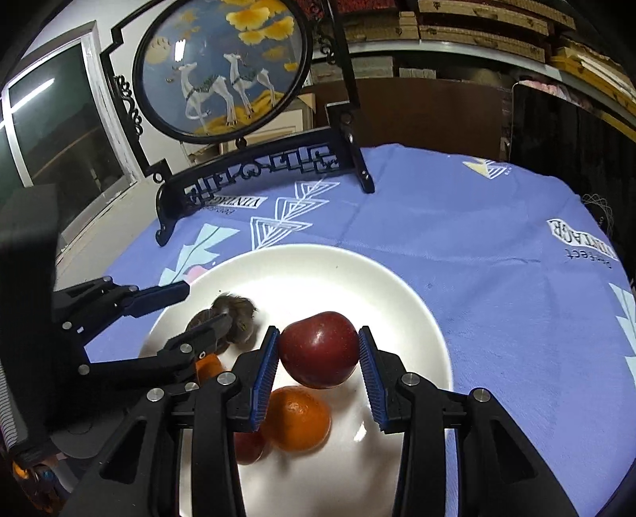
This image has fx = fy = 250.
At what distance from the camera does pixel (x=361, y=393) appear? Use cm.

roughly 15.8 centimetres

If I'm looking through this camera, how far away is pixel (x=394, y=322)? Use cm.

roughly 18.0 centimetres

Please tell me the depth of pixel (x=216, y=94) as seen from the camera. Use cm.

roughly 28.8 centimetres

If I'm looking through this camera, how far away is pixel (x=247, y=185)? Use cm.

roughly 41.7 centimetres

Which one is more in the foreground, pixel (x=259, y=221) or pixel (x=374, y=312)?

pixel (x=374, y=312)

